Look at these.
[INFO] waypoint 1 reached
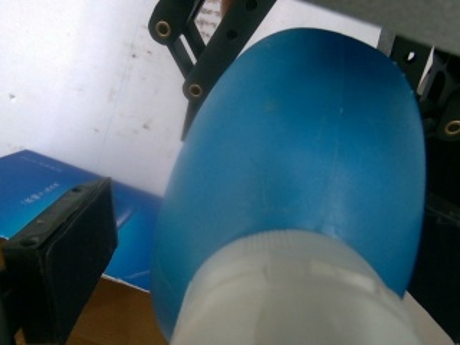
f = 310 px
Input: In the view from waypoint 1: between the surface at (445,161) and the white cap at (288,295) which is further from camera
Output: surface at (445,161)
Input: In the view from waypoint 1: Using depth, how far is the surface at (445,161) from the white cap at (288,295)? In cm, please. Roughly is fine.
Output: 40
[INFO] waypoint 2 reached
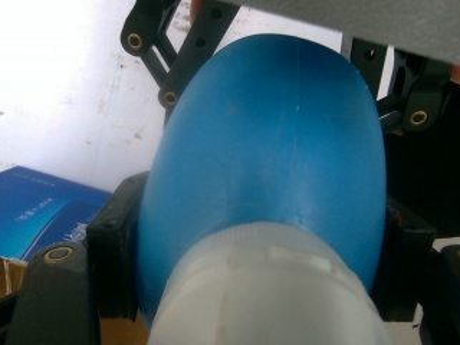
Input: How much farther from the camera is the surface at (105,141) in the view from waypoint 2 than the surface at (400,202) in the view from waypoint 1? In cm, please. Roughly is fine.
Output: 28
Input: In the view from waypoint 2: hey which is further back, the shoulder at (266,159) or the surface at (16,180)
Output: surface at (16,180)
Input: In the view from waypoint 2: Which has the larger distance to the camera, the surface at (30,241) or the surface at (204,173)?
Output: surface at (30,241)
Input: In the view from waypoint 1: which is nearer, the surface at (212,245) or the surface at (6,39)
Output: surface at (212,245)
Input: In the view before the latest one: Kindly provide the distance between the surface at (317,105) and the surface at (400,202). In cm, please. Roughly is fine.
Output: 3
